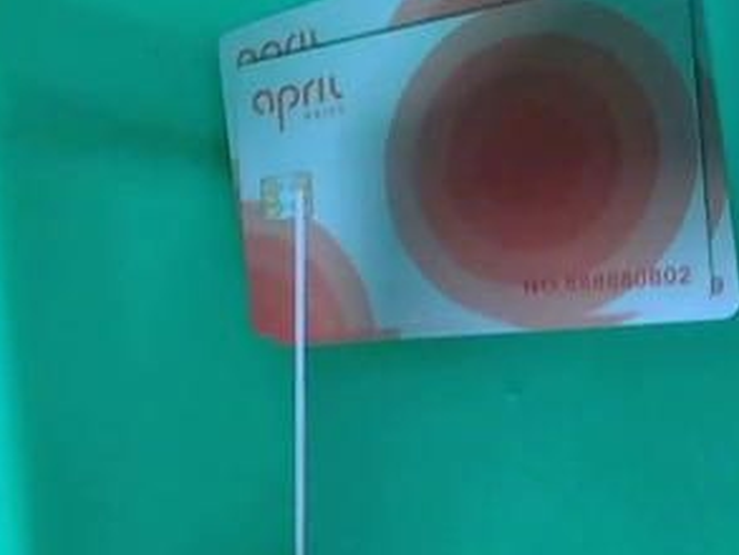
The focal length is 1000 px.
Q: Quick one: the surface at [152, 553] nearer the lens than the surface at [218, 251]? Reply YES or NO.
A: YES
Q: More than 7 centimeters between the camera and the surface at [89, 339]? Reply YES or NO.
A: YES
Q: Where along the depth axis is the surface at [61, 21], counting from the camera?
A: 16 centimeters
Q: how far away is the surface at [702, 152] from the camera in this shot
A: 16 centimeters
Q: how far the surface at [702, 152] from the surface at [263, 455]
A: 10 centimeters
